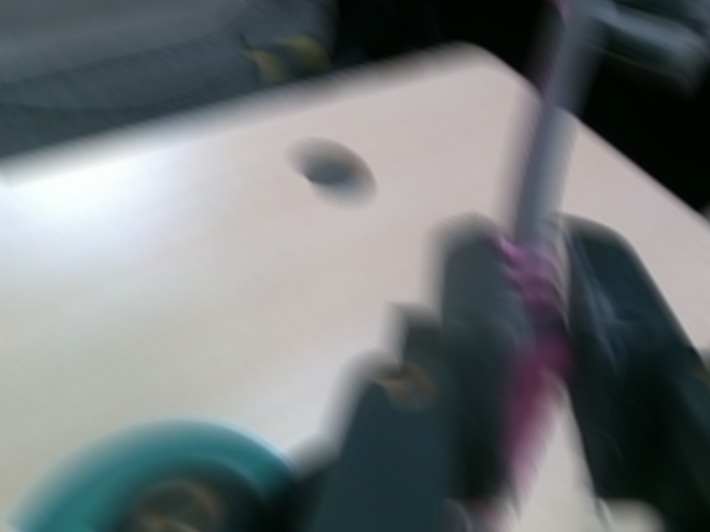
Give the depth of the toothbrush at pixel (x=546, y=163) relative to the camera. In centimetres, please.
8.6 cm

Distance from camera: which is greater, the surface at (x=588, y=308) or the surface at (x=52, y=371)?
the surface at (x=52, y=371)

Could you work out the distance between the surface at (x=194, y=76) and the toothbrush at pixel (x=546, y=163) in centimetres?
164.2 cm

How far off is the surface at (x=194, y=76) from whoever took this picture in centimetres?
161.7 cm

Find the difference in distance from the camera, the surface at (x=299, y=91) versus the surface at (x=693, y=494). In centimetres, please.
143.0 cm

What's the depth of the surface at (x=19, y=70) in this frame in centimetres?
150.2 cm

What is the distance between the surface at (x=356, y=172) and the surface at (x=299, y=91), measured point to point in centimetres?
107.1 cm

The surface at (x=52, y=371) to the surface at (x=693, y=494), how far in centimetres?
32.8 cm

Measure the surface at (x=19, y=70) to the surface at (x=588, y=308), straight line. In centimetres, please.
165.2 cm

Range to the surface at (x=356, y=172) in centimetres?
48.3 cm

